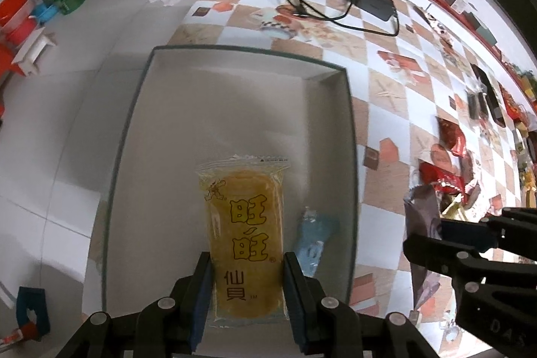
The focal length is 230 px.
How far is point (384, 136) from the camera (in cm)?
23.1
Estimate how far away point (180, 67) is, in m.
0.22
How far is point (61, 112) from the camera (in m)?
0.79
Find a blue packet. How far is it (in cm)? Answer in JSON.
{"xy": [313, 236], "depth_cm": 19.4}
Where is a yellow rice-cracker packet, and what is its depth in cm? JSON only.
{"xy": [244, 238], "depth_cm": 10.8}
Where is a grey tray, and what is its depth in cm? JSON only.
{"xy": [230, 53], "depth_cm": 20.3}
